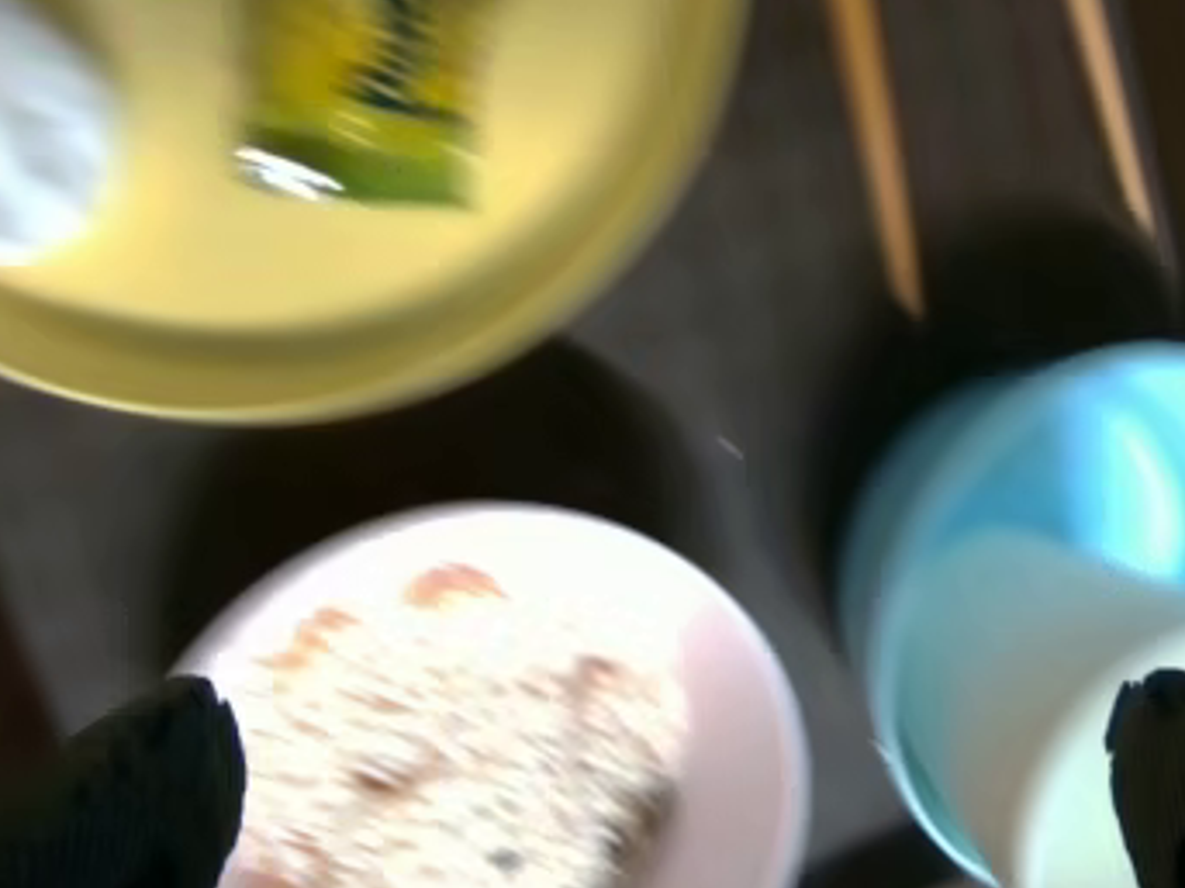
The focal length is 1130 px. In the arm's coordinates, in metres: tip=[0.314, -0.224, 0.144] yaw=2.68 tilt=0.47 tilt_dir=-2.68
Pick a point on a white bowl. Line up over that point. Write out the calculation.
White bowl: pixel (557, 554)
Spot straight below the gripper: (460, 434)
Gap right in the picture ≈ 0.015 m
Gap up in the picture ≈ -0.019 m
Picture right, in the arm's axes = (cos(yaw), sin(yaw)) = (cos(2.68), sin(2.68)) = (-0.895, 0.445)
Picture up, in the arm's axes = (-sin(yaw), cos(yaw)) = (-0.445, -0.895)
Move = gap right × picture right + gap up × picture up = 0.015 × (-0.895, 0.445) + (-0.019) × (-0.445, -0.895) = (-0.005, 0.024) m
New position = tip + move = (0.314, -0.224) + (-0.005, 0.024) = (0.309, -0.200) m
Distance to move = √((-0.005)² + 0.024²) = 0.025 m
Lined up already (within 0.02 m)? 0.025 ≥ 0.02, so no
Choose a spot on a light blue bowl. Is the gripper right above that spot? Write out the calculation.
Light blue bowl: pixel (1131, 454)
Spot straight below the gripper: (460, 434)
Gap right in the picture ≈ 0.160 m
Gap up in the picture ≈ -0.010 m
Picture right, in the arm's axes = (cos(yaw), sin(yaw)) = (cos(2.68), sin(2.68)) = (-0.895, 0.445)
Picture up, in the arm's axes = (-sin(yaw), cos(yaw)) = (-0.445, -0.895)
Move = gap right × picture right + gap up × picture up = 0.160 × (-0.895, 0.445) + (-0.010) × (-0.445, -0.895) = (-0.139, 0.080) m
New position = tip + move = (0.314, -0.224) + (-0.139, 0.080) = (0.175, -0.144) m
Distance to move = √((-0.139)² + 0.080²) = 0.160 m
Lined up (within 0.02 m)? 0.160 ≥ 0.02, so no
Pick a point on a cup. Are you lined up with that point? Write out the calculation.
Cup: pixel (1024, 627)
Spot straight below the gripper: (460, 434)
Gap right in the picture ≈ 0.097 m
Gap up in the picture ≈ -0.030 m
Picture right, in the arm's axes = (cos(yaw), sin(yaw)) = (cos(2.68), sin(2.68)) = (-0.895, 0.445)
Picture up, in the arm's axes = (-sin(yaw), cos(yaw)) = (-0.445, -0.895)
Move = gap right × picture right + gap up × picture up = 0.097 × (-0.895, 0.445) + (-0.030) × (-0.445, -0.895) = (-0.073, 0.070) m
New position = tip + move = (0.314, -0.224) + (-0.073, 0.070) = (0.241, -0.154) m
Distance to move = √((-0.073)² + 0.070²) = 0.101 m
Lined up (within 0.02 m)? 0.101 ≥ 0.02, so no
